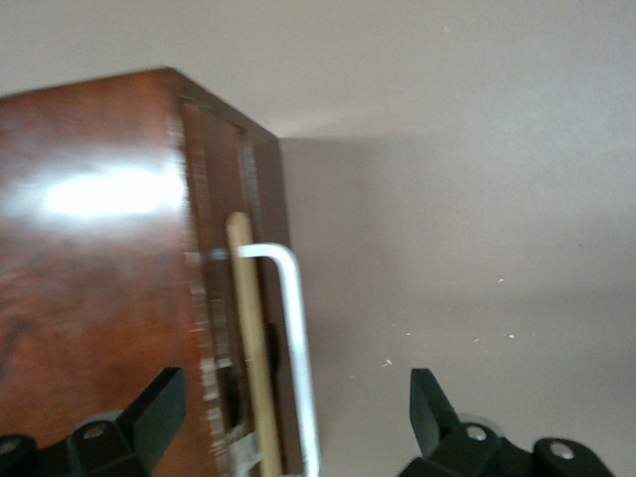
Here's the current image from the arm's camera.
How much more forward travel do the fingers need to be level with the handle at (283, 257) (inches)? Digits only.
3.4
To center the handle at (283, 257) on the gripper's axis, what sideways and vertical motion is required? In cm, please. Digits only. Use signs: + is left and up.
1.4, 4.5
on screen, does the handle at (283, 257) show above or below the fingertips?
above
